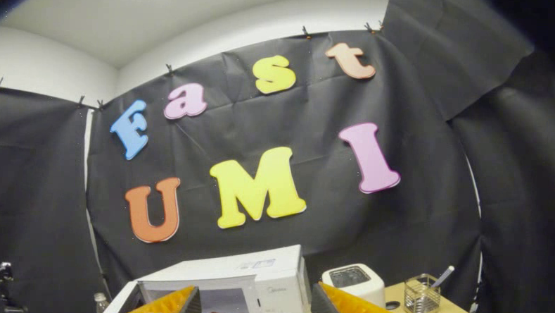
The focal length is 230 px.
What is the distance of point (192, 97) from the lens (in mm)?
1098

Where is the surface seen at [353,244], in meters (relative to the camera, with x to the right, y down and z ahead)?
(0.299, 0.361, 0.767)

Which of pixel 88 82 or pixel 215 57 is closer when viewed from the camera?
pixel 215 57

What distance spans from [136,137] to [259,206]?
806 mm

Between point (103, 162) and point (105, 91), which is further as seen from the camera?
point (105, 91)

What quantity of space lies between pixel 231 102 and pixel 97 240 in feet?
3.730

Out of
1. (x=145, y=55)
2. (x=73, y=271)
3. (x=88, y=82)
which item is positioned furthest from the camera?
(x=145, y=55)

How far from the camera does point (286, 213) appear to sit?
85.4 cm

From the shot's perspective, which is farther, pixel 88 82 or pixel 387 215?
pixel 88 82

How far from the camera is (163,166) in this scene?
993mm

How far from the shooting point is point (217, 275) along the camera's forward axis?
0.420 m

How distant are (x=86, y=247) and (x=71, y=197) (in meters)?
0.312

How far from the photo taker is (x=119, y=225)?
2.992 feet

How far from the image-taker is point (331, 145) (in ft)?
3.016

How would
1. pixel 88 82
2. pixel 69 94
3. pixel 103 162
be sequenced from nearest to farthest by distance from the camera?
1. pixel 103 162
2. pixel 69 94
3. pixel 88 82

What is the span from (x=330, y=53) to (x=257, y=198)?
2.974 ft

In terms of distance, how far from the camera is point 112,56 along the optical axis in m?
1.777

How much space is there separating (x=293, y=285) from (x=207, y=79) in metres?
1.158

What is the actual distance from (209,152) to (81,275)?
96.2 centimetres

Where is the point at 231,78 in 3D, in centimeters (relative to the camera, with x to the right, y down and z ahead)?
(-22.4, -47.1, 111.7)

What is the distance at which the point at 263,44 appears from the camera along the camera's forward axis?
1175 millimetres

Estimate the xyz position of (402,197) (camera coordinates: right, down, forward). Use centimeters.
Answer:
(49.4, 15.6, 78.7)

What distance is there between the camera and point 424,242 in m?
0.709
